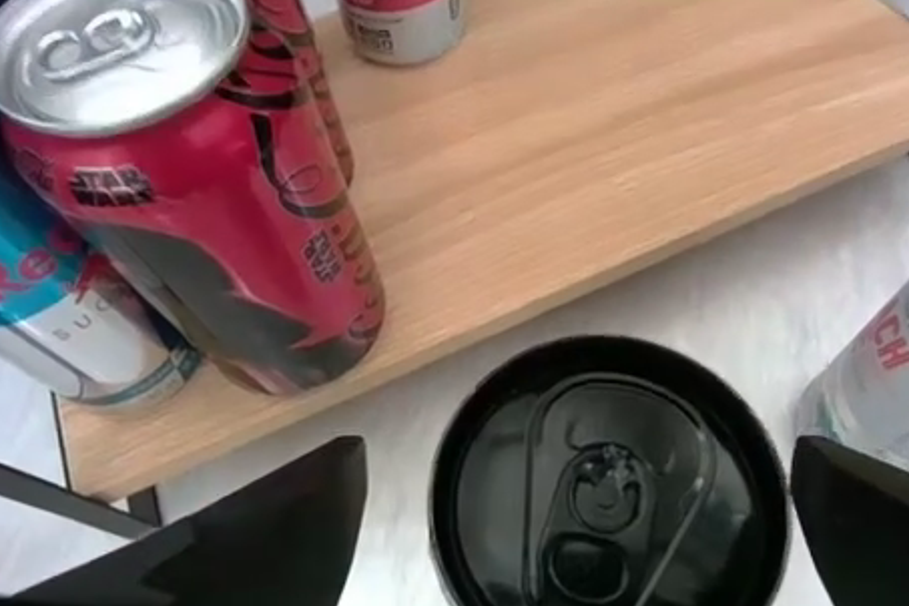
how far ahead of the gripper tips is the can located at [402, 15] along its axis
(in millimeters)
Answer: 208 millimeters.
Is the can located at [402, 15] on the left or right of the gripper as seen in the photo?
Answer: Left.
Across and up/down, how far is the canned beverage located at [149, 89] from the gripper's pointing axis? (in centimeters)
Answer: Left 8.1 centimeters / up 6.0 centimeters.
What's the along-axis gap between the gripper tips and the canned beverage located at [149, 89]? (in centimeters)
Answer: 3.8 centimeters.
